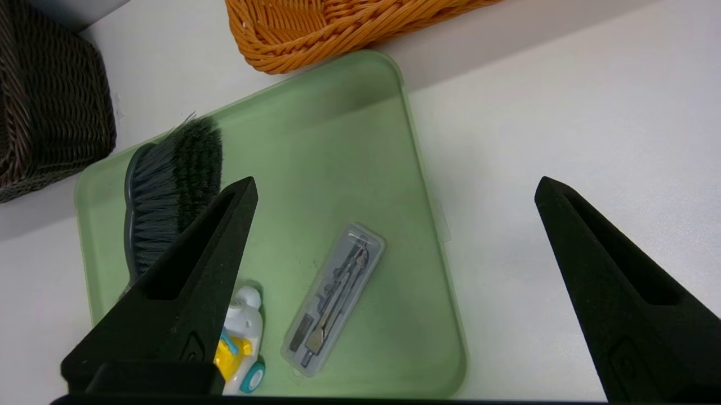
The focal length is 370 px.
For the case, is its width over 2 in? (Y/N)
N.

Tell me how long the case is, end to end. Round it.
5 in.

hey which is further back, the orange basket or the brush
The brush.

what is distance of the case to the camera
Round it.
11 in.

